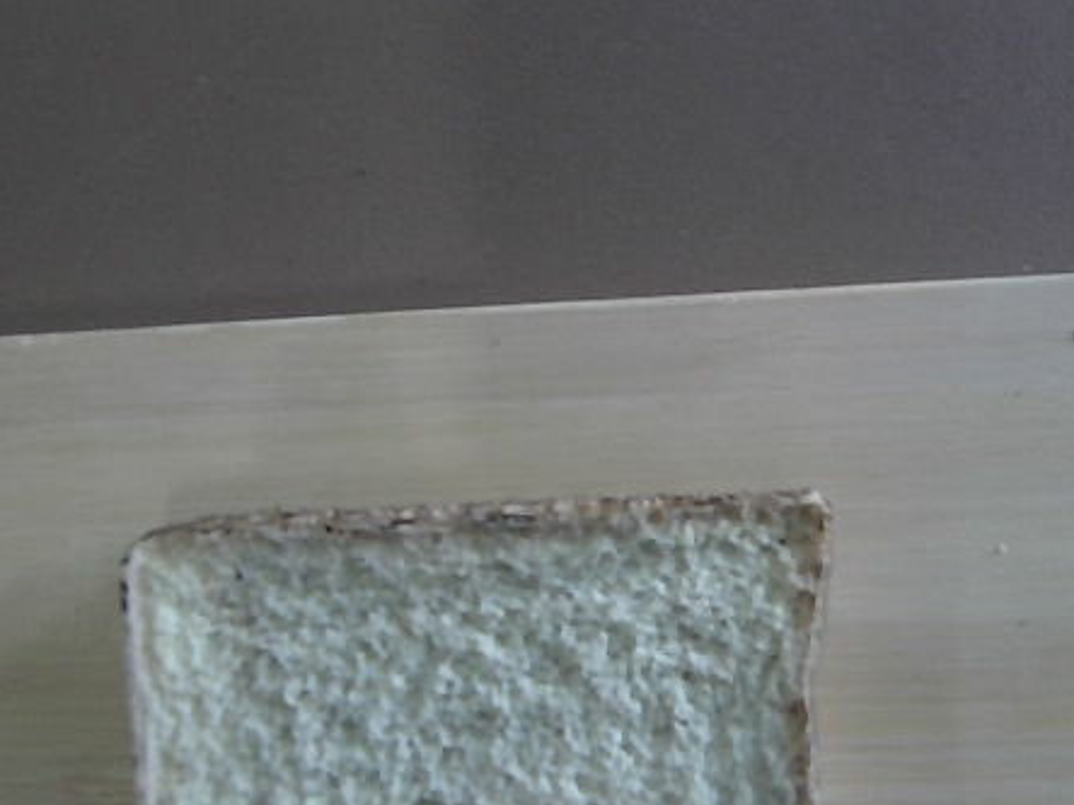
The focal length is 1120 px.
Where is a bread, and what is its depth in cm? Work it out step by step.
Location: (448, 726)
Edges: (134, 722), (809, 719)
Apparent size = √((809 − 134)² + (722 − 719)²) = 675 px
True size ≈ 10.5 cm
Distance from the camera = focal length × true size / apparent size = 1120 × 10.5 / 675 = 17.4 cm
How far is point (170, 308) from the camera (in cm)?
21.0
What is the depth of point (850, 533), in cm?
18.3
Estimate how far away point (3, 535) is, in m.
0.195
